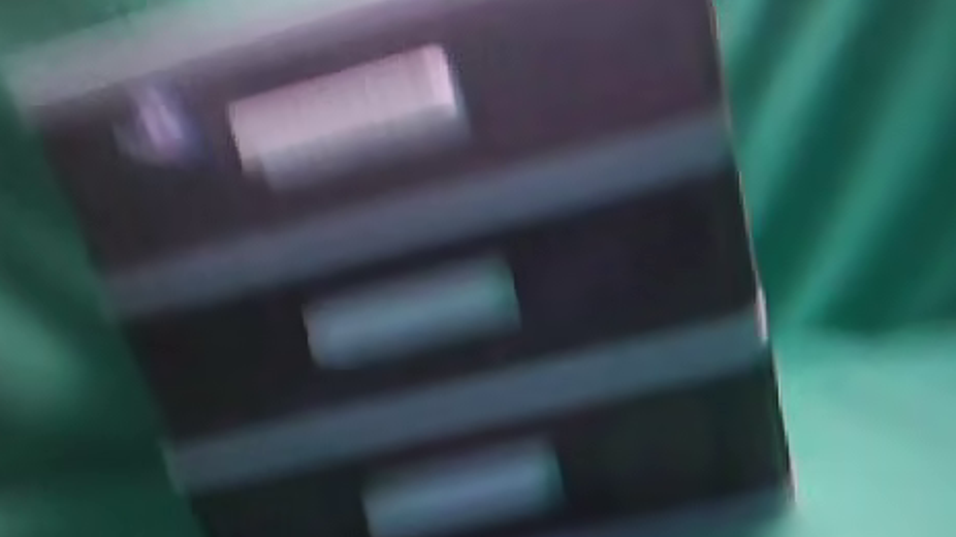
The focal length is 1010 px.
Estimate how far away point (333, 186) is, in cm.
48.3
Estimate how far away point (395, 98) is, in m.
0.464
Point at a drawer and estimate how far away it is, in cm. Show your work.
Location: (347, 114)
Opposite edges: (52, 162), (710, 32)
Size in the image = sqrt((710 - 52)^2 + (162 - 32)^2) = 671 px
True size ≈ 31.8 cm
Depth = focal length * true size / size in the image = 1010 * 31.8 / 671 = 47.9 cm
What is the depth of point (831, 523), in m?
0.505
